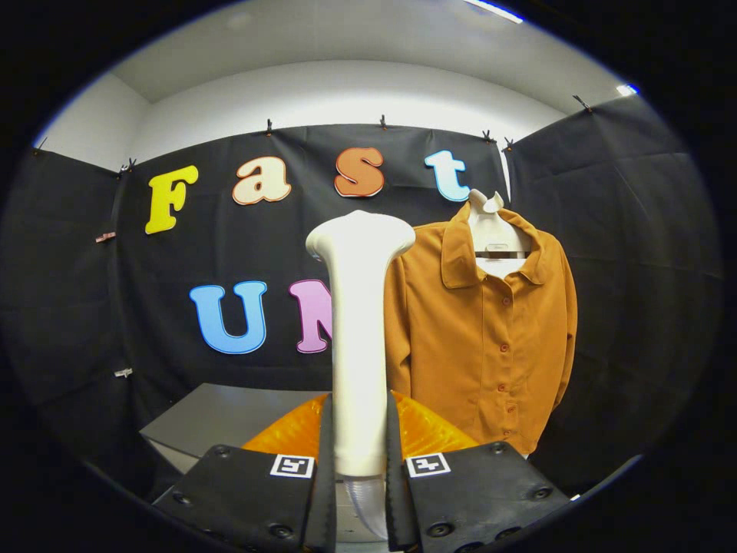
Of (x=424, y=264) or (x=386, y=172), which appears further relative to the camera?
(x=386, y=172)

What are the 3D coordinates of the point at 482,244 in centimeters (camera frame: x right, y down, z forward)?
(20.6, -6.8, 41.9)

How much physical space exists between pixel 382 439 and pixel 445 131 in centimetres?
138.0

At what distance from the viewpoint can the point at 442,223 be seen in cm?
43.3

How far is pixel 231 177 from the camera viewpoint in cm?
82.2

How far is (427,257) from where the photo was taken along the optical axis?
1.345ft

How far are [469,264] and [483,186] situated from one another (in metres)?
0.915

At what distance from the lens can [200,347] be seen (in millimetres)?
778

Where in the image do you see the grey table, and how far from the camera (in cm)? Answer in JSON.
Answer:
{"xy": [211, 419], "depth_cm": 35.5}

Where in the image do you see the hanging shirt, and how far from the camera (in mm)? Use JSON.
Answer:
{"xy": [487, 330], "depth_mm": 394}

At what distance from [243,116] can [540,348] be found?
1489mm

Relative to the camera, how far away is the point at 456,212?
1015 mm

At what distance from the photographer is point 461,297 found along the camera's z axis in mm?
399

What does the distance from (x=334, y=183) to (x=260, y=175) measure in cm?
30.0

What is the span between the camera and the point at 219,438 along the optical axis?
301mm

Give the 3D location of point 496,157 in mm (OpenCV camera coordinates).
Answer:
(691, -740, 1085)

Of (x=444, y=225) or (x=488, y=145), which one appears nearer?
(x=444, y=225)

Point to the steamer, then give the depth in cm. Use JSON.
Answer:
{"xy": [357, 339], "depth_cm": 12.9}

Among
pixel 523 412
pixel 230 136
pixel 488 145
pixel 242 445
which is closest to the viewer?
pixel 242 445

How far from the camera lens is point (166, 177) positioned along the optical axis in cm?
74.2
